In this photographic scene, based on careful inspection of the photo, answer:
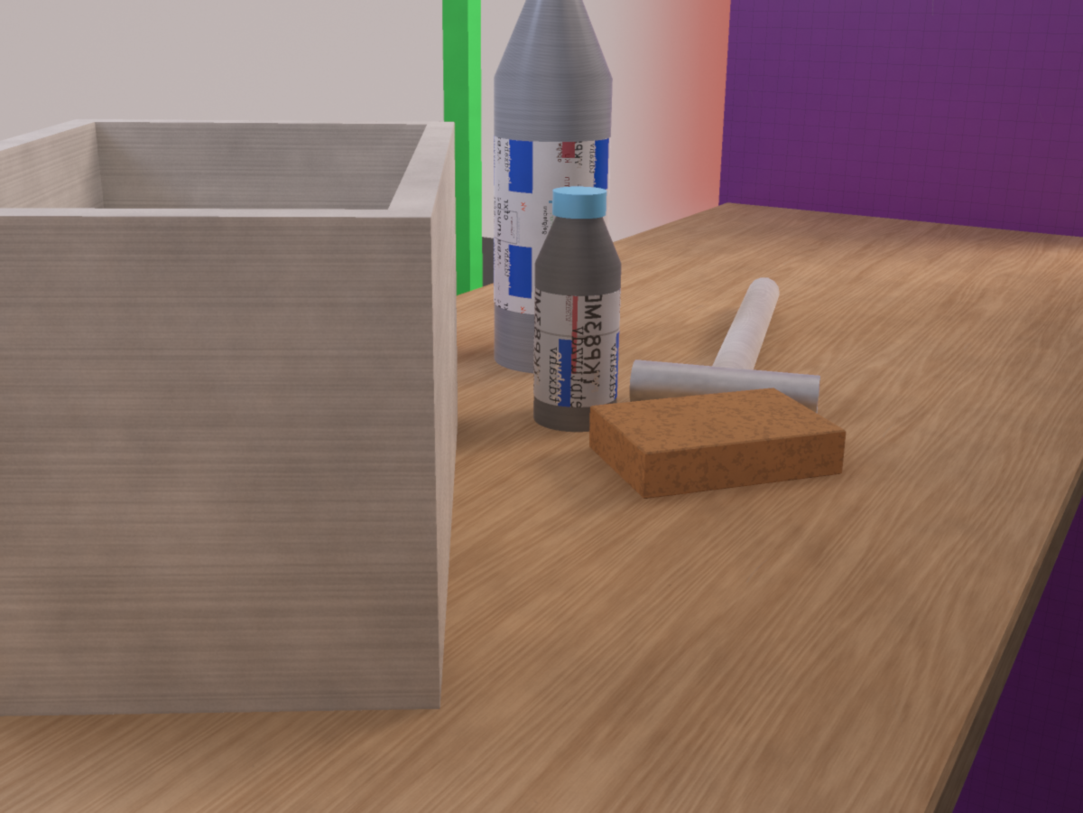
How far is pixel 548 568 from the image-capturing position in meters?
0.51

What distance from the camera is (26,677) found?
0.40m

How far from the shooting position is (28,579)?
0.39 metres

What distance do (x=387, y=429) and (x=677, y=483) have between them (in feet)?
0.80

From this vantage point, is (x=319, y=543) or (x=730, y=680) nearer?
(x=319, y=543)

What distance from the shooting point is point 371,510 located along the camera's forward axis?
0.38 metres

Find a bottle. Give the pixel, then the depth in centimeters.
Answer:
[576,313], 65.2 centimeters

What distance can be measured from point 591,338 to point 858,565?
209mm

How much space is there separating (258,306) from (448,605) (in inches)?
6.67

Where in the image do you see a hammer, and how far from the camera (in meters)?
(728,361), 0.722 meters

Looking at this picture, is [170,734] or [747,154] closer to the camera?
[170,734]

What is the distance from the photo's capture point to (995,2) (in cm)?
125.2

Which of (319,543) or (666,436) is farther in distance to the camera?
(666,436)

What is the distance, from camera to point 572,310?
0.65 m

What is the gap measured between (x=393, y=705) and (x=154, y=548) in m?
0.10

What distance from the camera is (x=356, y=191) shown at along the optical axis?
634 millimetres

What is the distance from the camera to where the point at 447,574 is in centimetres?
49.1

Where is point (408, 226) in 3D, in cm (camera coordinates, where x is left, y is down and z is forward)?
(4.0, -5.4, 35.5)

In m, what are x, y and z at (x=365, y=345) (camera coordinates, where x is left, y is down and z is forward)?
(0.054, -0.019, 0.366)
